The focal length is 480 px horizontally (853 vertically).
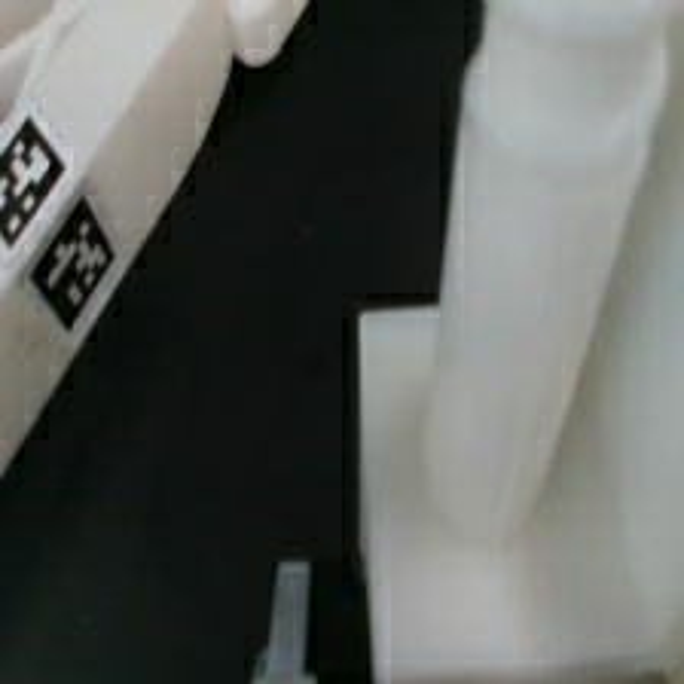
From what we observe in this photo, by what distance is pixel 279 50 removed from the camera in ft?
0.61

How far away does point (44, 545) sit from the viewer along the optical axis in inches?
5.67

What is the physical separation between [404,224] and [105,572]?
4.33 inches

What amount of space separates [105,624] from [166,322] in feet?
0.18

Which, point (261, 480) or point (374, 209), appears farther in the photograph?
point (374, 209)

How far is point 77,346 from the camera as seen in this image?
0.523ft

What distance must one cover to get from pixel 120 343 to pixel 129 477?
0.03m

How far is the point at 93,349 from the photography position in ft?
0.52

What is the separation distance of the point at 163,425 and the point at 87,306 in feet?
0.12

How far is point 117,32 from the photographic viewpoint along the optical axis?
0.506ft

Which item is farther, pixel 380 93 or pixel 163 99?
pixel 380 93

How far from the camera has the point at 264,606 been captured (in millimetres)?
134

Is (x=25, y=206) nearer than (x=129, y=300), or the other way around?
(x=25, y=206)

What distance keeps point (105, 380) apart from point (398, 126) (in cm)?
11.0

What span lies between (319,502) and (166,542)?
45 millimetres

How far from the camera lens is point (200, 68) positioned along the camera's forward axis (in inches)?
6.49

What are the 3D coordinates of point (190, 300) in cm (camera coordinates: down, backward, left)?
(-0.7, -16.2, 5.2)

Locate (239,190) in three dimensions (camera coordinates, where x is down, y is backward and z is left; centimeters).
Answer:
(-2.9, -17.2, 3.8)

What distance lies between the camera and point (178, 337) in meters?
0.16

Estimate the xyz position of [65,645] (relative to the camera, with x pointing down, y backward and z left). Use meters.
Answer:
(0.049, -0.136, 0.079)

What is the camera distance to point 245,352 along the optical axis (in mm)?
155
